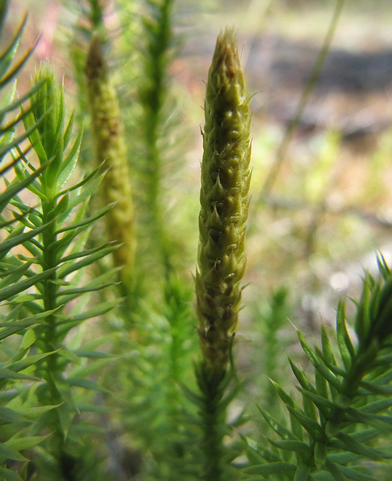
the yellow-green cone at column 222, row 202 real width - 0.4 cm
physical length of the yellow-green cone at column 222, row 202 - 3.0 cm
